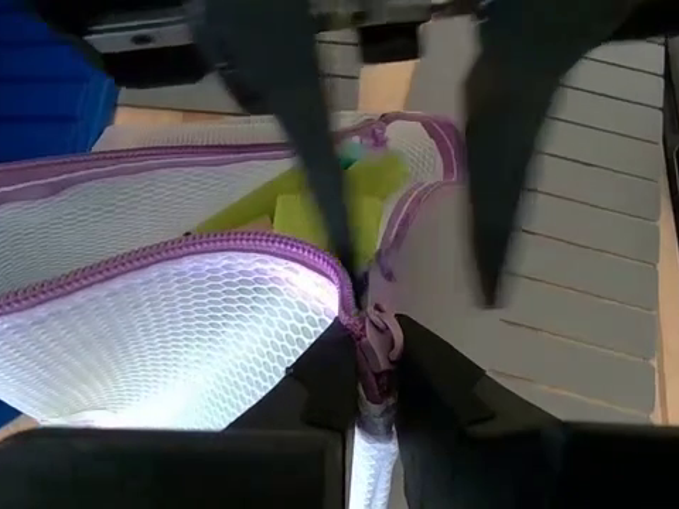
[request] How far is the spot at x=593, y=159 from me, looking through this camera?
[reply] approx. 33.6 cm
[request] How far is the spot at x=129, y=381 from me, looking through this camera?
[reply] approx. 14.3 cm
[request] How far is the spot at x=53, y=101 from me, looking through this camera?
[reply] approx. 30.2 cm
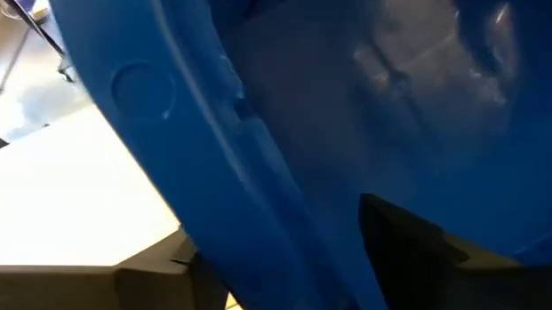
[request] How far is the spot at x=380, y=207 from me, looking through this camera?
[reply] approx. 9.1 cm
[request] How far is the spot at x=31, y=114 from me, looking through this camera?
[reply] approx. 261.2 cm
[request] How far is the spot at x=436, y=266 from me, looking through this camera?
[reply] approx. 6.2 cm
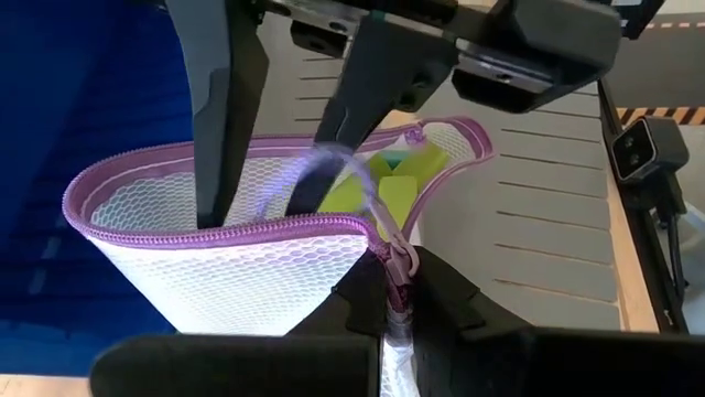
[request] How far is the spot at x=307, y=234 from me, looking through this camera?
[reply] approx. 11.5 cm
[request] How far is the spot at x=221, y=35 from me, looking through this camera?
[reply] approx. 10.6 cm
[request] How far is the spot at x=343, y=90 from me, looking through this camera?
[reply] approx. 11.4 cm
